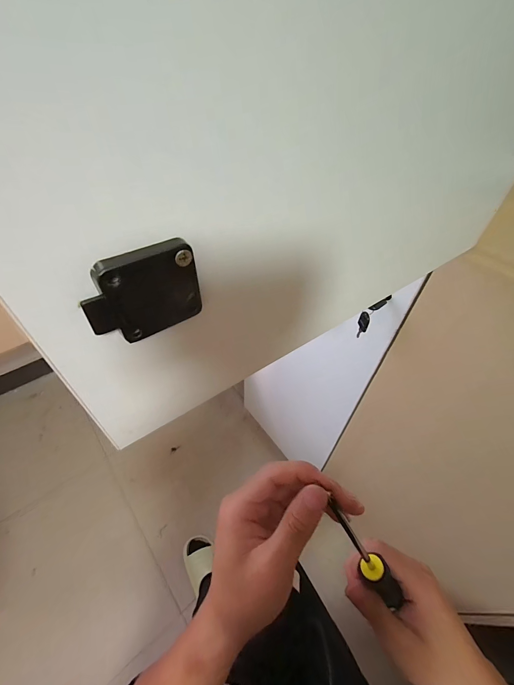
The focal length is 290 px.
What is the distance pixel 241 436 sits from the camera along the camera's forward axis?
4.098 ft

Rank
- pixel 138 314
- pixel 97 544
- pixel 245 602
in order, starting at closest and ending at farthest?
pixel 138 314 < pixel 245 602 < pixel 97 544

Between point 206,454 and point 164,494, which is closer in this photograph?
point 164,494

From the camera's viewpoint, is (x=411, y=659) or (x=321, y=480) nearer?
(x=321, y=480)

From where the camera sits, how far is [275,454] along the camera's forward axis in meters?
1.202

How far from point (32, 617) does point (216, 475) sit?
64.0 centimetres

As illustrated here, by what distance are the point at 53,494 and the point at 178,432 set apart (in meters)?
0.475

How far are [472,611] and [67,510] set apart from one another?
119.7cm

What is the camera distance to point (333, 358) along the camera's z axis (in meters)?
0.700

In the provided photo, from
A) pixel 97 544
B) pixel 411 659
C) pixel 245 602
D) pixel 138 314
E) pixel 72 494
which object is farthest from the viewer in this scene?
pixel 72 494

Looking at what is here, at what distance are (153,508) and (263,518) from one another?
1.029 meters

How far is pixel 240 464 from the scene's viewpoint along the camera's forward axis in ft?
3.946

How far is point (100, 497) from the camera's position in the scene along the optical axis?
3.484 ft

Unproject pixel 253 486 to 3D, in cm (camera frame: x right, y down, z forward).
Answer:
(-0.2, 10.1, 20.4)

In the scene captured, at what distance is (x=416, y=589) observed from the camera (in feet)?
0.767

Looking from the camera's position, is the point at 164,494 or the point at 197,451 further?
the point at 197,451

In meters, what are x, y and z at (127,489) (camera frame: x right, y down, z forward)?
(-0.478, 0.540, 1.075)

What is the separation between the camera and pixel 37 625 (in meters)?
0.830

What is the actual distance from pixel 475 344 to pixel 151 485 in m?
1.110

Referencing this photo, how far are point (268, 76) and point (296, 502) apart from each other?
55.5 centimetres

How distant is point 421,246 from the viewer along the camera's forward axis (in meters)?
0.406

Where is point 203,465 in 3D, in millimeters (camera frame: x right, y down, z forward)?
(-218, 500, 1183)

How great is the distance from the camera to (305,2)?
0.378 meters
